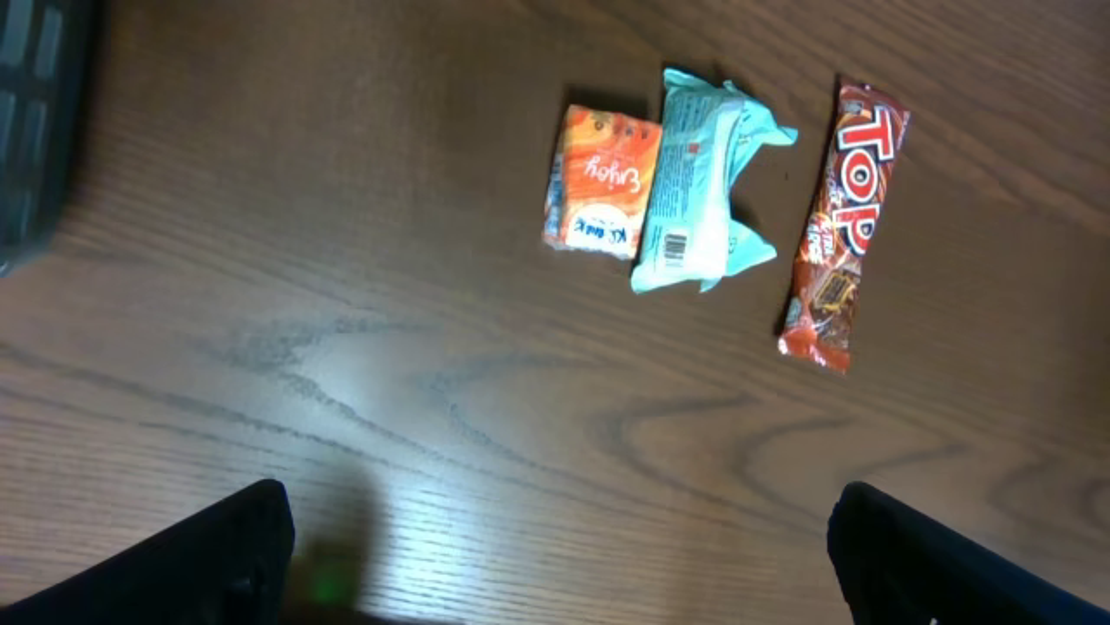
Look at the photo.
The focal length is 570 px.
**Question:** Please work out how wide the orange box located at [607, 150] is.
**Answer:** Looks like 0.053 m.

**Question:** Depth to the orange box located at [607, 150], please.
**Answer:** Somewhere near 0.298 m.

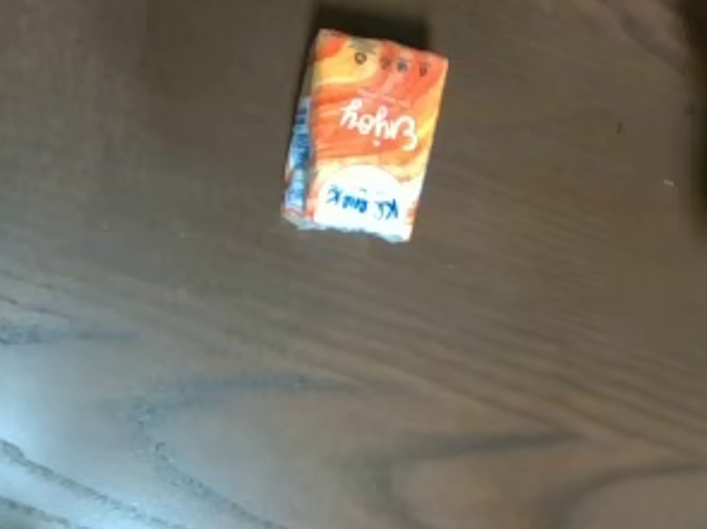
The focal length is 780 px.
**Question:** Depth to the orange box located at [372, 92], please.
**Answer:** Somewhere near 0.297 m.

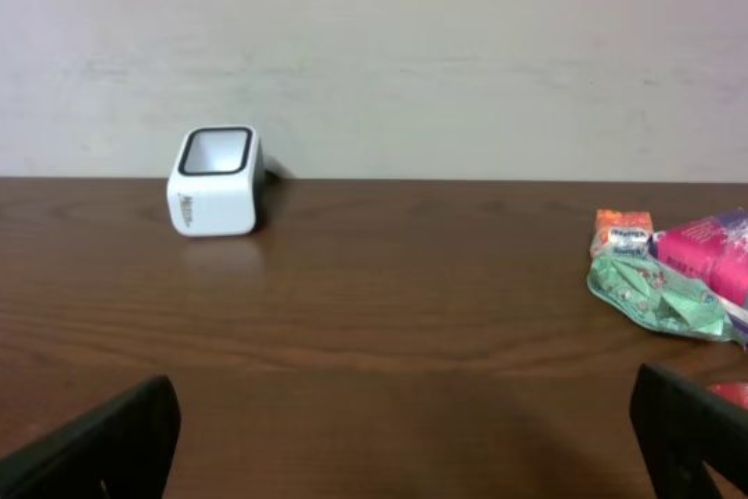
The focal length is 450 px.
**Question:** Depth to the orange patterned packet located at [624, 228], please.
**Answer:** Somewhere near 0.435 m.

